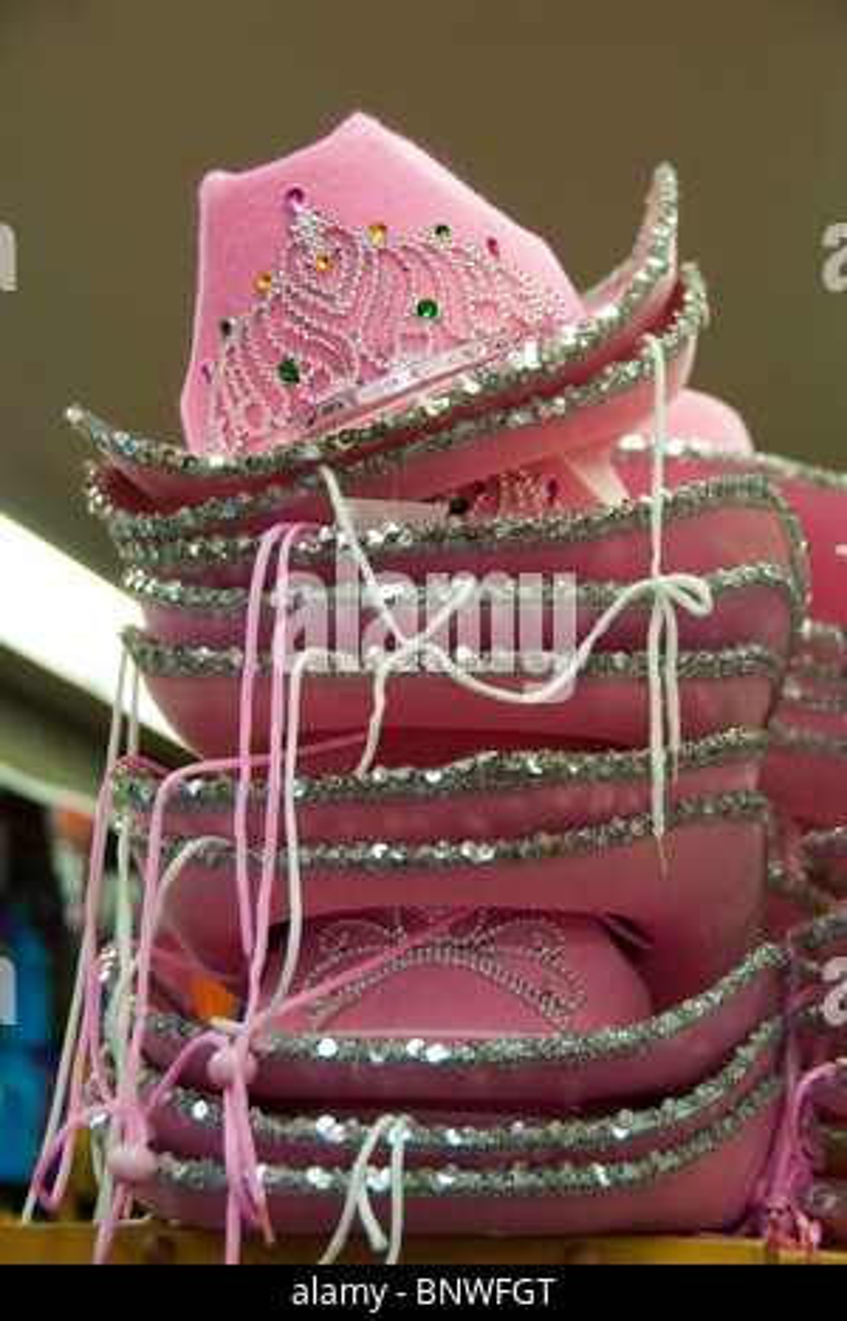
From this photo, how wide is the pink hat crown at (351,289)? -> About 164 mm.
what is distance of the pink cowboy hat at (498,1161) to the camera -> About 921 mm.
